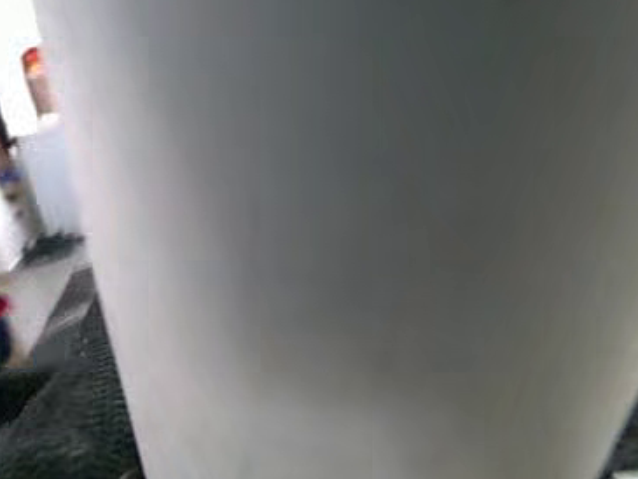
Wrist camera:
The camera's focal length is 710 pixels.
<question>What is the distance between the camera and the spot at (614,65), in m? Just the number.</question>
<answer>0.043</answer>
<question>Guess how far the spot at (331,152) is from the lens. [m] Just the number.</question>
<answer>0.045</answer>
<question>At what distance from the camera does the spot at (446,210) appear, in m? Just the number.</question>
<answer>0.046</answer>
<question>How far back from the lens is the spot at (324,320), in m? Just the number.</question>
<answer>0.051</answer>
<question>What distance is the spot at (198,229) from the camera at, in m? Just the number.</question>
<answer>0.049</answer>
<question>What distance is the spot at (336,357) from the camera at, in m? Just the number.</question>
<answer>0.053</answer>
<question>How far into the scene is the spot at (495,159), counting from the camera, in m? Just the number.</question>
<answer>0.045</answer>
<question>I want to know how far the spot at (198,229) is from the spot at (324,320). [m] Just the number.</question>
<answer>0.011</answer>
